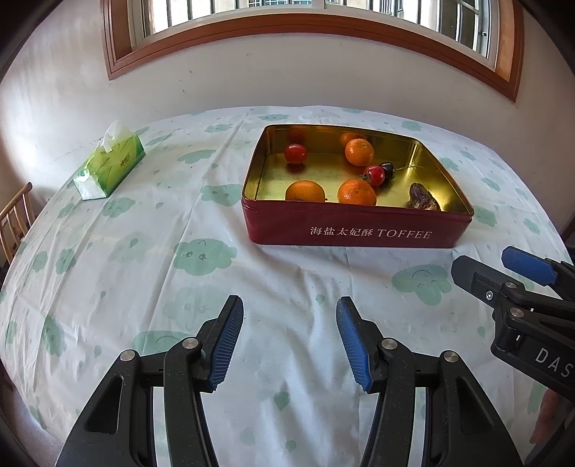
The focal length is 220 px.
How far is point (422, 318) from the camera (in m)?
0.16
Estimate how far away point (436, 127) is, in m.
0.46
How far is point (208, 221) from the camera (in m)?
0.23
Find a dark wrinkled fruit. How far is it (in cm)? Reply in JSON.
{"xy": [420, 198], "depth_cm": 21.5}
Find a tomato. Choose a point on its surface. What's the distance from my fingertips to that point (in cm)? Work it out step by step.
Where the fingertips would meet: pixel (288, 300), depth ≈ 13.1 cm
Tomato: pixel (296, 153), depth ≈ 28.1 cm
Forward = object depth - fingertip depth = 28.1 - 13.1 = 15.0 cm
Right of the fingertips ≈ 1.0 cm
Down from the fingertips ≈ -15.6 cm
Straight-line distance = sqrt(forward^2 + right^2 + down^2) = sqrt(15.0^2 + 1.0^2 + (-15.6)^2) = 21.7 cm
